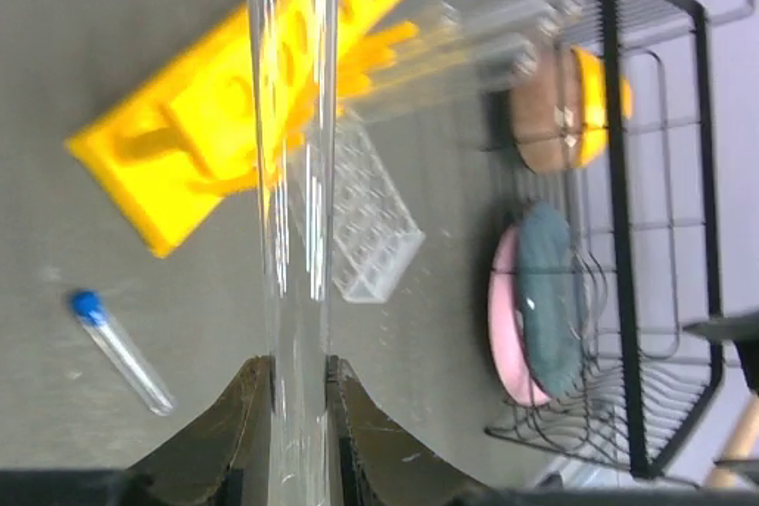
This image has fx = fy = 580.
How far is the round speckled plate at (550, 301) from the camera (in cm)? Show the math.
Physical size: about 19.5 cm
Opposite edges: (534, 205), (566, 392)
Size in pixels = sqrt((566 - 534)^2 + (392 - 205)^2) = 190 px
Distance = focal length * physical size / size in pixels = 580 * 19.5 / 190 = 59.5 cm
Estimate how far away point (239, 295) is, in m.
0.38
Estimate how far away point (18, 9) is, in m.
0.28
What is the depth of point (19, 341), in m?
0.28
